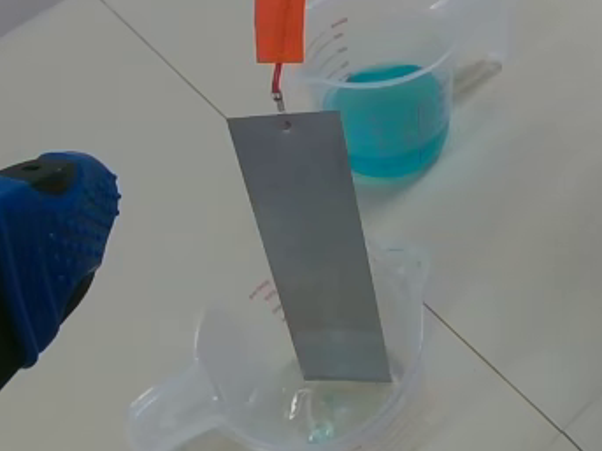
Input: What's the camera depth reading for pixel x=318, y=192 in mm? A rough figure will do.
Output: Roughly 279 millimetres
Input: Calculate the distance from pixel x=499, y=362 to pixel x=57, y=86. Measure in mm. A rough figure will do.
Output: Roughly 382 millimetres
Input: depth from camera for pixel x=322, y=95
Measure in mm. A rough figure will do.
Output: Roughly 377 millimetres
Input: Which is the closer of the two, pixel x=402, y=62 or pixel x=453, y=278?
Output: Pixel x=453, y=278
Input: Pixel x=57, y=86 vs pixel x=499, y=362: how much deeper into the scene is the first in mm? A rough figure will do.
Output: Roughly 192 millimetres
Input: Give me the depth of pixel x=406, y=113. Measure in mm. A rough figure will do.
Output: Roughly 380 millimetres
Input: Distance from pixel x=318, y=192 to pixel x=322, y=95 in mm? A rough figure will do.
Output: Roughly 115 millimetres
